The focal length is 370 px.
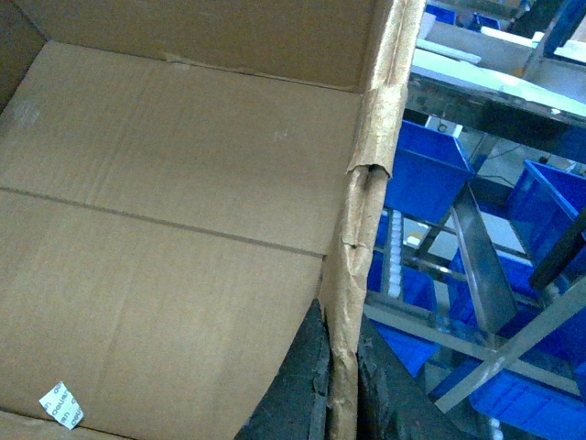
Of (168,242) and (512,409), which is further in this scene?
(512,409)

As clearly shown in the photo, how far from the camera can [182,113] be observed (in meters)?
0.31

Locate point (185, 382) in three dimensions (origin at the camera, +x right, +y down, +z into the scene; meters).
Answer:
(-0.075, 0.104, 0.245)

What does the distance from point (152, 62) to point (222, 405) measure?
290 mm

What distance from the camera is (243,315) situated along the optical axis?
0.26 meters

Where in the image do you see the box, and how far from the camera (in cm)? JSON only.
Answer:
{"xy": [165, 228], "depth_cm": 27.8}

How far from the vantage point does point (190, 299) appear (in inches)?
10.27

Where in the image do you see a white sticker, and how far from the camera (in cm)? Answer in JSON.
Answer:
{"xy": [62, 406], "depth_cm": 24.5}

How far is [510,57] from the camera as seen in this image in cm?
100.9

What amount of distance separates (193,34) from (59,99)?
0.13 metres

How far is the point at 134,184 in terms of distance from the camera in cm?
29.1

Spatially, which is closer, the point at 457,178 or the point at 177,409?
the point at 177,409

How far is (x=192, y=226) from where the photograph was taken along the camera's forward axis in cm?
27.9

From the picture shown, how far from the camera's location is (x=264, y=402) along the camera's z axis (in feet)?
0.22

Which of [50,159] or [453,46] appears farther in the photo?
[453,46]

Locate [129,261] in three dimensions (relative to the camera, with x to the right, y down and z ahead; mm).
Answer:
(-123, 25, 269)

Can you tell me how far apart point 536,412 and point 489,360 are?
0.43m

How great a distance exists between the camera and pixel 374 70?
103mm

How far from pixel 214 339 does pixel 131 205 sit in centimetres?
12.2
